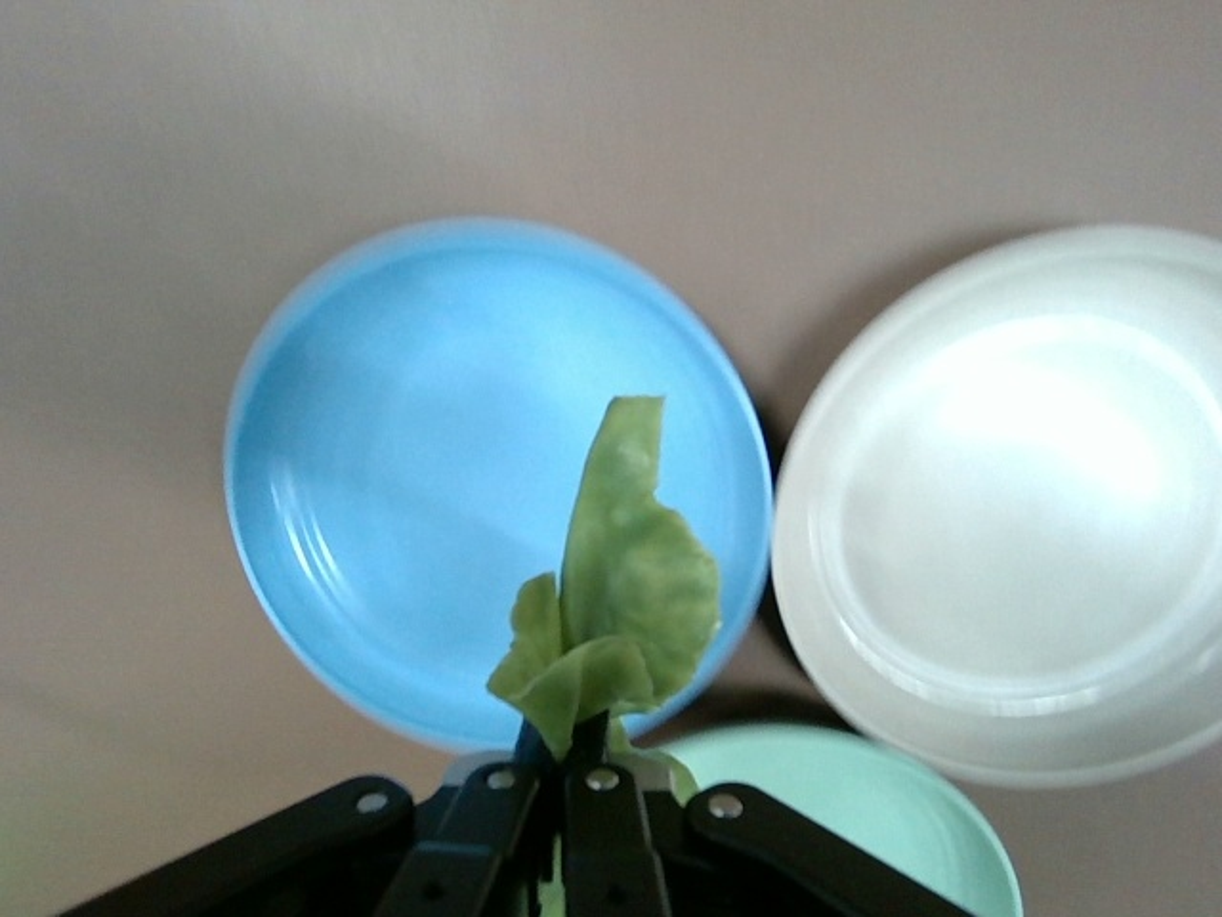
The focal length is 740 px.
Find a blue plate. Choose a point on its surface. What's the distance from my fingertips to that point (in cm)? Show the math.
Where the fingertips would meet: pixel (570, 746), depth ≈ 16.4 cm
Blue plate: pixel (401, 476), depth ≈ 27.5 cm
Ahead = object depth − fingertip depth = 27.5 − 16.4 = 11.1 cm
Right of the fingertips ≈ -7.0 cm
Down from the fingertips ≈ -5.9 cm
Distance = √(ahead² + right² + down²) = √(11.1² + (-7.0)² + (-5.9)²) = 14.4 cm
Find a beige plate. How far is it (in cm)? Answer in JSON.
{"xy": [993, 516], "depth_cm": 26.2}
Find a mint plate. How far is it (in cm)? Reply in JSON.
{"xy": [867, 814], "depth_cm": 29.1}
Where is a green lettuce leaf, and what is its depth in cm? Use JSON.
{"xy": [623, 568], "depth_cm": 14.7}
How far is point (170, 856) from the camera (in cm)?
34.1
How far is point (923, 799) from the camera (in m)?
0.284
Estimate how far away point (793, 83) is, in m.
0.239
